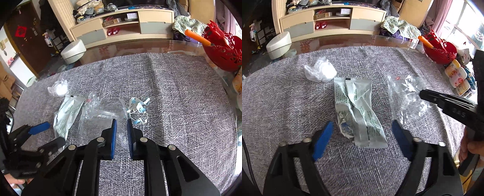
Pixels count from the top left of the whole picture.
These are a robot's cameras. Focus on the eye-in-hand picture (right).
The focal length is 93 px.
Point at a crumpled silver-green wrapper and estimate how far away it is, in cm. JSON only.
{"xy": [357, 111], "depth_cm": 13.3}
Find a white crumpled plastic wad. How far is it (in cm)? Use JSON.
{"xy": [320, 71], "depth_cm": 13.8}
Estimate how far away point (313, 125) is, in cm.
12.0
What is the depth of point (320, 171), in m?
0.088
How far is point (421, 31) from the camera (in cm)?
109.0
